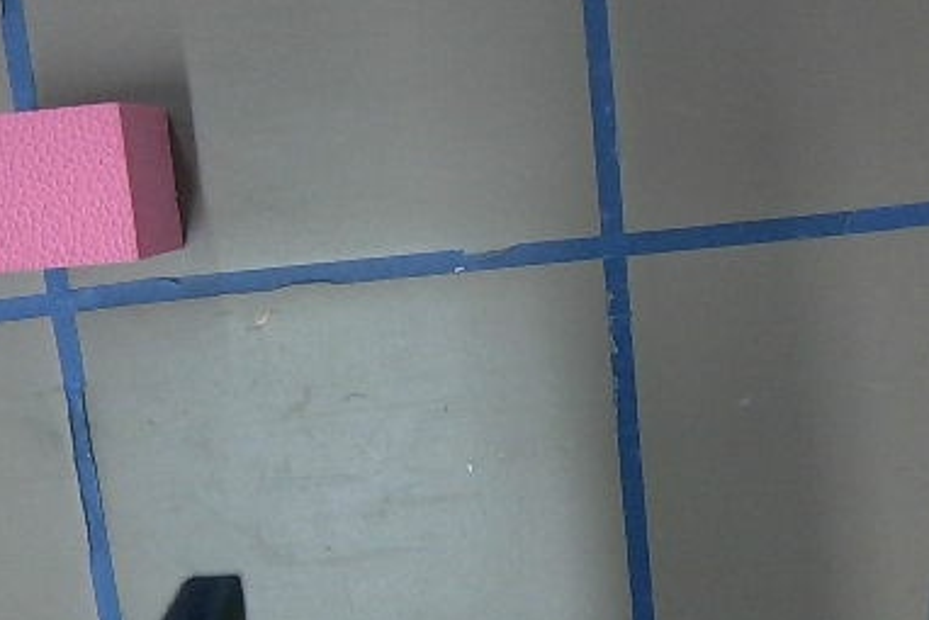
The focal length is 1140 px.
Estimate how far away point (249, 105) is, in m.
0.48
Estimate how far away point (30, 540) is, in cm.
50.9
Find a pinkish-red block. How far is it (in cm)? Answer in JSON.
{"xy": [74, 181], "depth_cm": 42.3}
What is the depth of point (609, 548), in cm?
50.7
